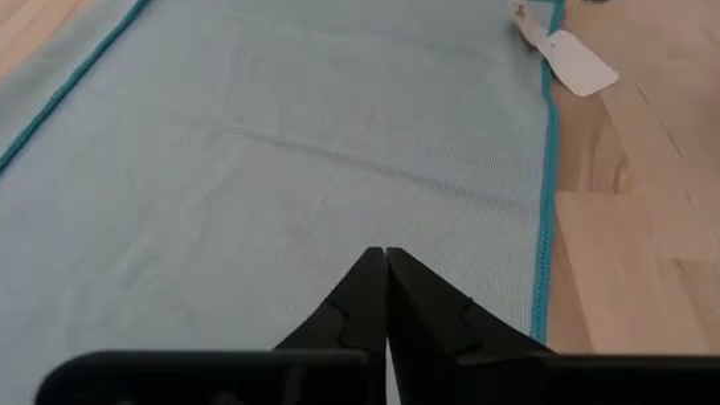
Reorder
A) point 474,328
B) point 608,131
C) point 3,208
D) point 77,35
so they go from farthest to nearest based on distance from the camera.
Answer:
1. point 77,35
2. point 608,131
3. point 3,208
4. point 474,328

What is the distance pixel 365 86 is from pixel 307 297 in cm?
13.6

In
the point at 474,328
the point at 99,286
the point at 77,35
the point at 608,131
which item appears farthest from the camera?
the point at 77,35

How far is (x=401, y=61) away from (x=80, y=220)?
200mm

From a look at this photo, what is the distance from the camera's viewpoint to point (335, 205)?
0.674 feet

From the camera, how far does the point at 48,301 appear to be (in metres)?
0.172

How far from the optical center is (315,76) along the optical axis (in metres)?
0.260

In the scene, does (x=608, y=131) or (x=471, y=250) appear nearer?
(x=471, y=250)

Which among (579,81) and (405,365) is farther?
(579,81)

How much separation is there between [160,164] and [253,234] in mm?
67

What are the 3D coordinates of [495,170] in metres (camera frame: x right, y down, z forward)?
(0.070, -0.017, 0.222)

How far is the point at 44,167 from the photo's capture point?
0.212 metres

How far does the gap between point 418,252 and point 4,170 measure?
0.210 m

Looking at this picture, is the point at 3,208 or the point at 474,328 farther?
the point at 3,208

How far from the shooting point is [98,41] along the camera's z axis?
10.78 inches

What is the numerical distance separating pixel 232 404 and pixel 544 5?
0.356m

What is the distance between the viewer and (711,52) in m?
0.288

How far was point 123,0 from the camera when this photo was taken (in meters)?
0.302

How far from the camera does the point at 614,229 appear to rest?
0.203m

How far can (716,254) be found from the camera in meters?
0.198

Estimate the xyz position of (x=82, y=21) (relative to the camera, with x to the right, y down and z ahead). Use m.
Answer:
(-0.190, -0.124, 0.286)

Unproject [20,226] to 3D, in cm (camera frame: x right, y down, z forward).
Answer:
(-15.6, 1.1, 19.2)

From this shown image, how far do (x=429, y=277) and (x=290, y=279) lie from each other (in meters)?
0.106
